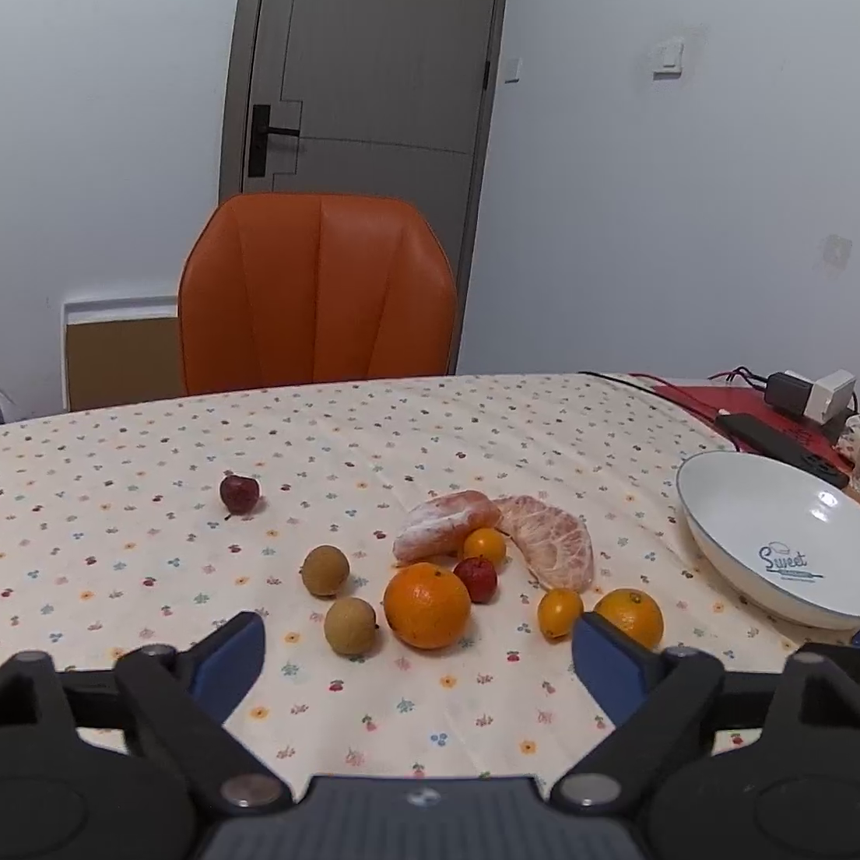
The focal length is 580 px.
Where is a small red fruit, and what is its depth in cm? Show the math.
Location: (478, 576)
Endpoints: (467, 558), (491, 598)
Size in the image = sqrt((491 - 467)**2 + (598 - 558)**2) = 47 px
Real size ~ 2.6 cm
Depth = focal length * real size / size in the image = 580 * 2.6 / 47 = 32.1 cm
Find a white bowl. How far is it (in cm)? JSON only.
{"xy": [777, 530], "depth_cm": 39.9}
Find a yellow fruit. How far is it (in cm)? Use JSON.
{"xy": [633, 611], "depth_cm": 27.2}
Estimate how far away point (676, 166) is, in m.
1.08
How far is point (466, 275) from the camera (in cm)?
201.0
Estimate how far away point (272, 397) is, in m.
0.52
